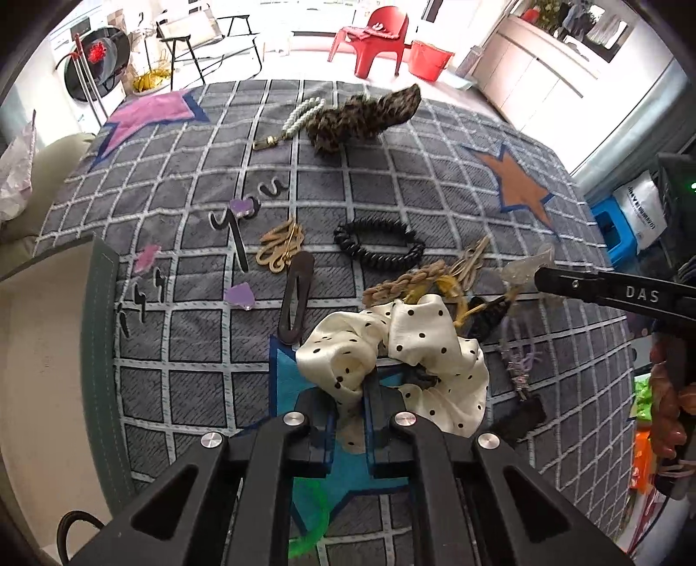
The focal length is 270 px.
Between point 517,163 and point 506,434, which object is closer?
point 506,434

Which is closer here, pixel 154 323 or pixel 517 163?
pixel 154 323

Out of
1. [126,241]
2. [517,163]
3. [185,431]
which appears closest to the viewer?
[185,431]

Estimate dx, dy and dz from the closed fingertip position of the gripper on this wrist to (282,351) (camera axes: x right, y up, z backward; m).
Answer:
(-0.041, 0.003, -0.026)

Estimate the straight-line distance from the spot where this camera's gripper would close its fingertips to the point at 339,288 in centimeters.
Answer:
6.1

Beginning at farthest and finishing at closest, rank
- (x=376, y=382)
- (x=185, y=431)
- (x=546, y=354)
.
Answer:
(x=546, y=354)
(x=185, y=431)
(x=376, y=382)

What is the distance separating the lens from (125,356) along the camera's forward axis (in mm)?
130

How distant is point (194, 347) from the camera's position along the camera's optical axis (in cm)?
14.5

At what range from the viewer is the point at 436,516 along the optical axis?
0.04m

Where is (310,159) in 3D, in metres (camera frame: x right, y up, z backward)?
(-0.035, 0.121, -0.211)

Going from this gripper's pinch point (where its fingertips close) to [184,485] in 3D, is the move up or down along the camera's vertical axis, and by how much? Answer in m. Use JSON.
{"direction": "down", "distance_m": 0.017}

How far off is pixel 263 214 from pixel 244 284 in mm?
58

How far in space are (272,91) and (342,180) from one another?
0.18 metres

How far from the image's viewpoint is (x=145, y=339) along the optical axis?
13.8 cm

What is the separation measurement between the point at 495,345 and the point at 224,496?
197 mm

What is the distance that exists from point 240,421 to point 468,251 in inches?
8.25

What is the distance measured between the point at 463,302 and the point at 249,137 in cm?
23.9

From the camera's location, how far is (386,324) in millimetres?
120

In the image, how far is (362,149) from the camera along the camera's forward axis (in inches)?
8.91

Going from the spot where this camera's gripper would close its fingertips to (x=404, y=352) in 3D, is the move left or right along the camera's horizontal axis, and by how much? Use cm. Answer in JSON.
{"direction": "right", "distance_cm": 2.3}

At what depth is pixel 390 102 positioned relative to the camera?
194 millimetres

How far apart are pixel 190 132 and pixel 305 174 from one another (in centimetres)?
14.9

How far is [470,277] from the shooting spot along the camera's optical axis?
19.8cm

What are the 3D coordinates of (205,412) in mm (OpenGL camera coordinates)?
(-87, -69, -134)

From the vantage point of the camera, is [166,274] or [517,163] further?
[517,163]

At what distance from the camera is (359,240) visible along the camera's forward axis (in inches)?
7.46

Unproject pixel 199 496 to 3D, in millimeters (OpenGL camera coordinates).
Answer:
(-37, -48, -44)
